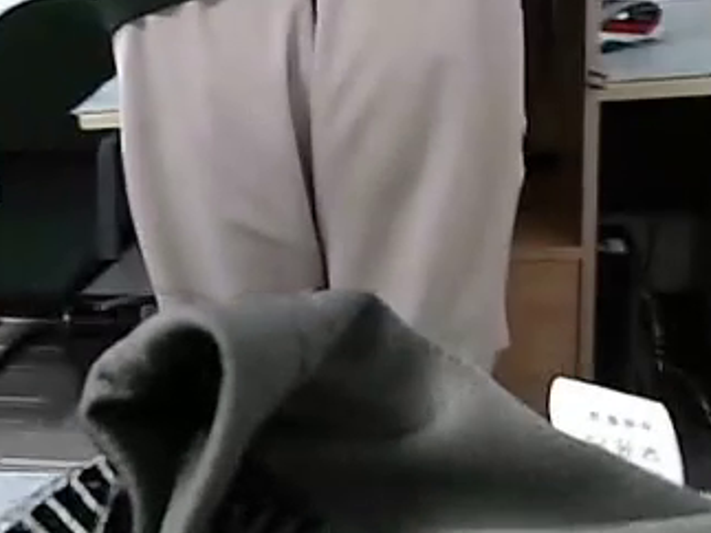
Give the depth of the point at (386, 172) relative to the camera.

approx. 0.722 m

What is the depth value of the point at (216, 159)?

approx. 0.735 m

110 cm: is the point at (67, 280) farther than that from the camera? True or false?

true

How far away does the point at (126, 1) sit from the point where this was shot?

approx. 0.722 m

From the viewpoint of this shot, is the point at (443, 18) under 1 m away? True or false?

true

